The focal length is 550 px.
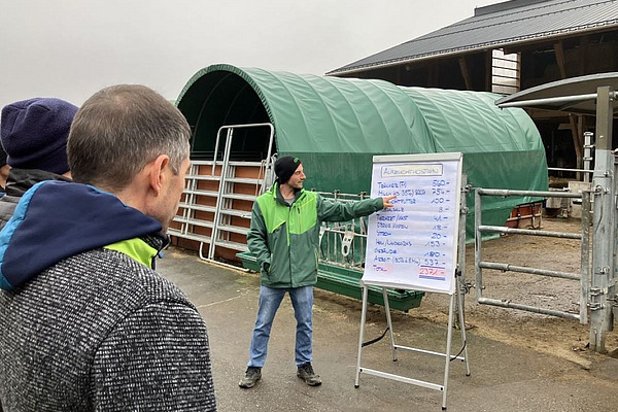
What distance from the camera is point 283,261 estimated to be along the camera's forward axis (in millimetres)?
4559

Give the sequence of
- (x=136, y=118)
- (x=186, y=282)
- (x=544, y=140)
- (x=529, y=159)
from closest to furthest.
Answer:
1. (x=136, y=118)
2. (x=186, y=282)
3. (x=529, y=159)
4. (x=544, y=140)

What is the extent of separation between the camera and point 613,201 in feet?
17.2

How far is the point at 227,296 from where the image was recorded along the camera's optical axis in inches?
291

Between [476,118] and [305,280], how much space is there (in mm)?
9002

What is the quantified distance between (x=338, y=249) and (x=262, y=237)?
2.66 m

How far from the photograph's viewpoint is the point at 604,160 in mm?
5203

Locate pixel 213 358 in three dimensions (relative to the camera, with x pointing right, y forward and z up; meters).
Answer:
(-0.89, 5.14, -1.42)

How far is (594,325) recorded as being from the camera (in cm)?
521

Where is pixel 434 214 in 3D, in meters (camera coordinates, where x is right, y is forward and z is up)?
(0.99, 4.39, -0.07)

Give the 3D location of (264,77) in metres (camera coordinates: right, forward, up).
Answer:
(-0.75, 9.23, 2.14)

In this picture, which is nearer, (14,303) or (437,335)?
(14,303)

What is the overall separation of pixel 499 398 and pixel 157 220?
3.87m

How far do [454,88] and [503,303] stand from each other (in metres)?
16.4

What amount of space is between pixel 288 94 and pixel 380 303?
430 cm

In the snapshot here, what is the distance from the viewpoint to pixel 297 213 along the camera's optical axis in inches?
183

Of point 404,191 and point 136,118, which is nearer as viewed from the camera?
point 136,118

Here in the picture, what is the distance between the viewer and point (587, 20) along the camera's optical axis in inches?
608

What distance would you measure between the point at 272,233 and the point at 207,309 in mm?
2596

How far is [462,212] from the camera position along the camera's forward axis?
583cm

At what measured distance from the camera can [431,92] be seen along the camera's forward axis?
1263 cm

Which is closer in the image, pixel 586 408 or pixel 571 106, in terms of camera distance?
pixel 586 408

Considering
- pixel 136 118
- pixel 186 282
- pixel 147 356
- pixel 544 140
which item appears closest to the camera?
pixel 147 356
